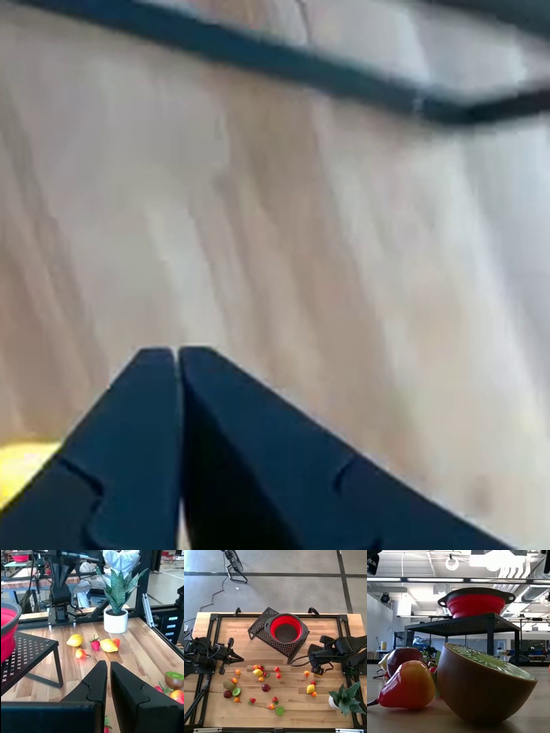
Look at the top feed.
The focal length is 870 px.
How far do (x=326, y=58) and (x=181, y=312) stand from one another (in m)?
0.12

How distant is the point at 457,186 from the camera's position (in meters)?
0.39

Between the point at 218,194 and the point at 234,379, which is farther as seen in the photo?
the point at 218,194

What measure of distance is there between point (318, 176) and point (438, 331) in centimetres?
8.4

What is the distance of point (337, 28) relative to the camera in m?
0.36

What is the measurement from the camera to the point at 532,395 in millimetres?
402

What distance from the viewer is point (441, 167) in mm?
382

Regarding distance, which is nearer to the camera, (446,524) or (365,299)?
(446,524)

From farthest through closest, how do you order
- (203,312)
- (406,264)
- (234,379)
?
(406,264)
(203,312)
(234,379)

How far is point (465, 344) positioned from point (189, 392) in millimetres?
311

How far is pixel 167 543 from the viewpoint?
0.06m

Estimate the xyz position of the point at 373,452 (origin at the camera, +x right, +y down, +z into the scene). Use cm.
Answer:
(3.9, 7.2, 37.6)

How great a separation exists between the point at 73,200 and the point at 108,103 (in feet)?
0.13

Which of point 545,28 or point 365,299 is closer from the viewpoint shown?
point 545,28

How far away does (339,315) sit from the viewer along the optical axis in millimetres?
368

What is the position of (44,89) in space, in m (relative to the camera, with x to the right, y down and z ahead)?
(-0.088, -0.071, 0.320)

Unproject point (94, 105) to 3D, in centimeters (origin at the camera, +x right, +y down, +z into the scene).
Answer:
(-6.9, -6.5, 32.8)

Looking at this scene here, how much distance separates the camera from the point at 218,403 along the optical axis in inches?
3.45

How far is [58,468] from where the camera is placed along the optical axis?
2.78 inches

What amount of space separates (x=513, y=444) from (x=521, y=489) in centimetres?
2.0

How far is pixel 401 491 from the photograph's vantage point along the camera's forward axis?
0.07 m

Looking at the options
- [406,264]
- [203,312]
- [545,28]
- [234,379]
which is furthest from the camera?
[406,264]

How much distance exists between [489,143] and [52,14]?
192 millimetres
